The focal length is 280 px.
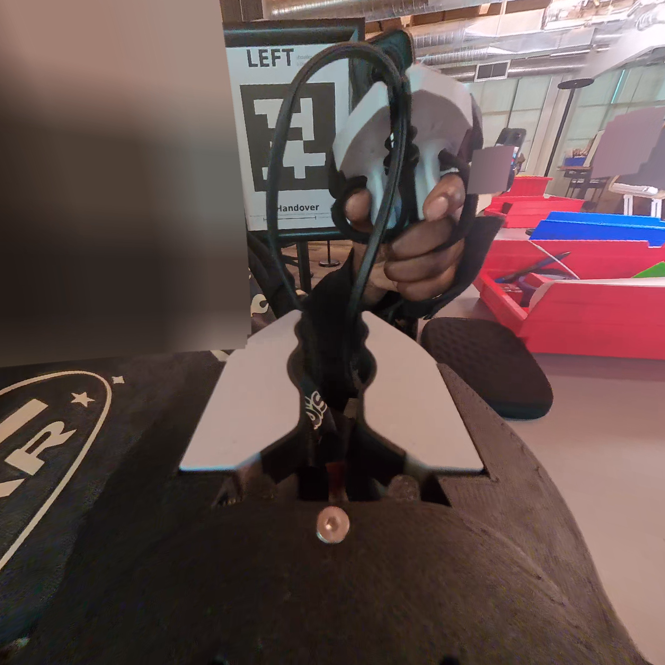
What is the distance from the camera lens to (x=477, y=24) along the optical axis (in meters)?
4.454

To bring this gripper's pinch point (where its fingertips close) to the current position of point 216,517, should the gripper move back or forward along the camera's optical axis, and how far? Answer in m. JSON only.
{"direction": "back", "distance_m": 0.094}

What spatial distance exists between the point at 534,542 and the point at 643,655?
0.657 feet

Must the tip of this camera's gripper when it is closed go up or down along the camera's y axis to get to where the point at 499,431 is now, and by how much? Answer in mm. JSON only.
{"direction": "down", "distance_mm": 34}

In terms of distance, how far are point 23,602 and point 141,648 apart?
14.9cm

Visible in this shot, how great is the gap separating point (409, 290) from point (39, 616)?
241mm

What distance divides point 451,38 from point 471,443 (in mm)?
6850

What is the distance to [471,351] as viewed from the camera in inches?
13.50

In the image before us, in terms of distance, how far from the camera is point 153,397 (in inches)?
7.28

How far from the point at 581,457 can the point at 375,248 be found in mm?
274

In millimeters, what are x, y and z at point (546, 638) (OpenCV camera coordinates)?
(29, 42, 38)

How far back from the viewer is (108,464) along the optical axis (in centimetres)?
15.3

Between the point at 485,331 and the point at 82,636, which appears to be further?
the point at 485,331

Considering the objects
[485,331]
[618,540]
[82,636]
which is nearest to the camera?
[82,636]

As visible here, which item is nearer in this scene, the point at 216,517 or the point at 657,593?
the point at 216,517

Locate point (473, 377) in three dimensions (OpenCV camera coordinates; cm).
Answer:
(15.4, 4.9, 30.4)

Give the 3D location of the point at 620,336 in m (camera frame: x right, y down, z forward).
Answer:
(0.346, 0.004, 0.336)

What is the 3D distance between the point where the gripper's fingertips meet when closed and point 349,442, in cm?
18.5

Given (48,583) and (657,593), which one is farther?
(657,593)

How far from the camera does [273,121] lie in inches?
18.16

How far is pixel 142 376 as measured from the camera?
0.189m

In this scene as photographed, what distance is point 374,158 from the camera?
131 mm

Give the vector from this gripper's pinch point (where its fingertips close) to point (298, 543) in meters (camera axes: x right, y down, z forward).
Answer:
(-0.006, 0.044, -0.097)

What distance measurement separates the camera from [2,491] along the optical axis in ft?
0.417

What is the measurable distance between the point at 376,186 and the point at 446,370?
0.337 feet

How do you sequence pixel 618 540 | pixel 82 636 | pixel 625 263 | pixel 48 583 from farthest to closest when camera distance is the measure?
1. pixel 625 263
2. pixel 618 540
3. pixel 48 583
4. pixel 82 636

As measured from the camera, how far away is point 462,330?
0.386 metres
